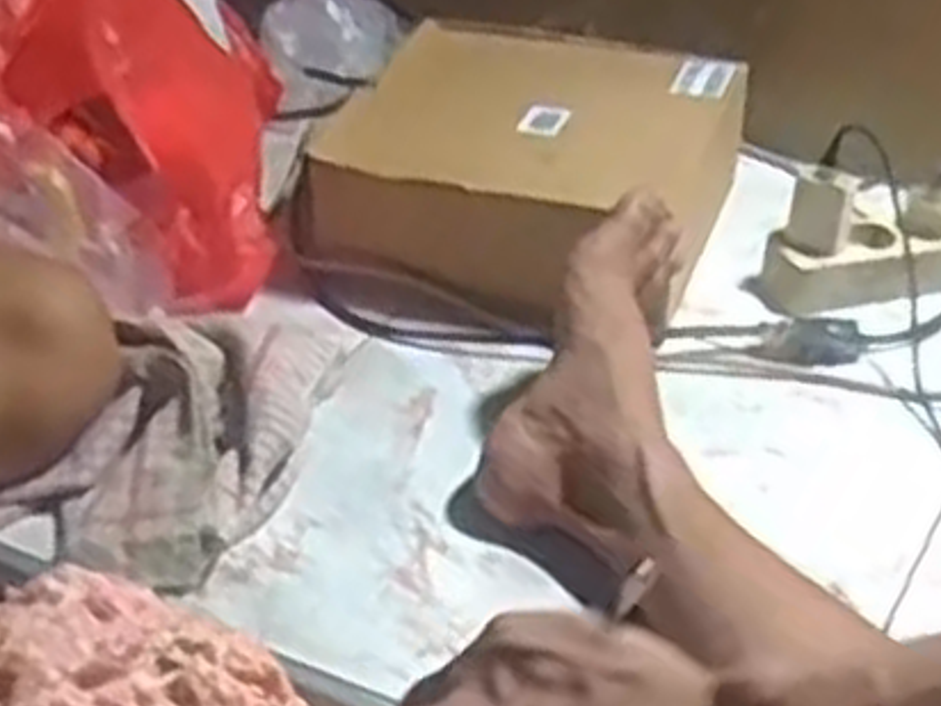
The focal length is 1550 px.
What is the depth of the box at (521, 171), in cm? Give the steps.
Opposite edges: (302, 165), (737, 165)
Real size: about 32.7 cm
Apparent size = 737 - 302 = 435 px
Distance from the camera = focal length * real size / apparent size = 1550 * 32.7 / 435 = 116.5 cm
